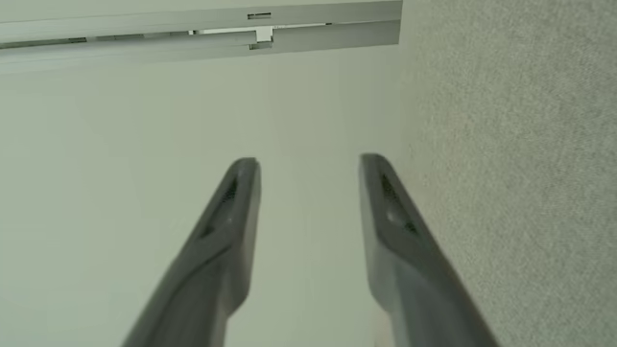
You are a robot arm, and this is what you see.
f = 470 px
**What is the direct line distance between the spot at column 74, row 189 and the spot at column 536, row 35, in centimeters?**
Somewhere around 83.8 cm.

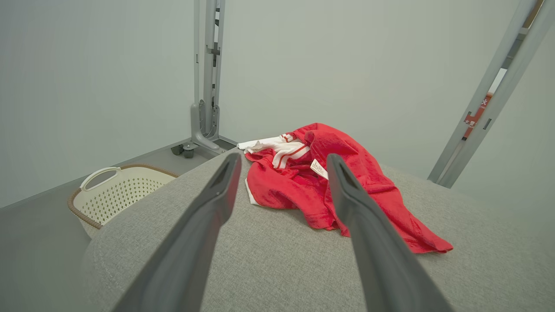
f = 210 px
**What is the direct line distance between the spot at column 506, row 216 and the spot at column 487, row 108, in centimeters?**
Somewhere around 38.1 cm.

